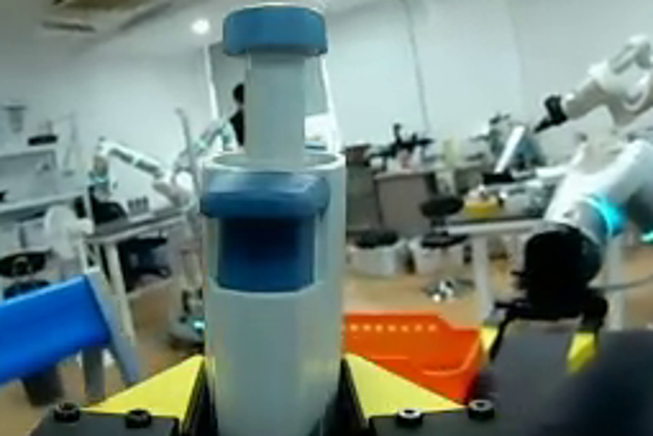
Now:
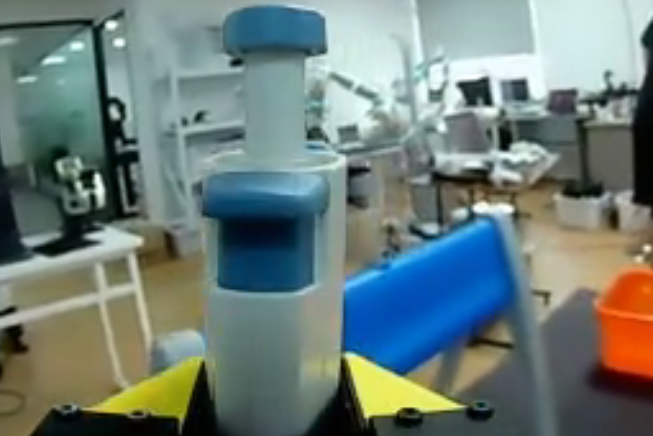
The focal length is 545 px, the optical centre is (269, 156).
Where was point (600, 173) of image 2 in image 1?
[393, 221]
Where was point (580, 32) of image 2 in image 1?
[372, 88]
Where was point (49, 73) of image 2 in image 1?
out of view
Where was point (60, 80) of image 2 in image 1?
out of view
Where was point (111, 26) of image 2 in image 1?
out of view
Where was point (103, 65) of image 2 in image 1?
out of view
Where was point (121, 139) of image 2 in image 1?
out of view
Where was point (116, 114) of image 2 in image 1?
out of view
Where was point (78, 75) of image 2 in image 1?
out of view
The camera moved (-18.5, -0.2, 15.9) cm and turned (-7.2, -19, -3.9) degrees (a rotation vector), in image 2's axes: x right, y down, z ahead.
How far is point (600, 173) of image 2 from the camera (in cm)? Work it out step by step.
In image 1: (393, 221)
Lens distortion: too large to triangulate
Depth: about 356.1 cm
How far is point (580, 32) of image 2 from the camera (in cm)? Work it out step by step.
In image 1: (372, 88)
Lens distortion: too large to triangulate
Depth: about 478.4 cm
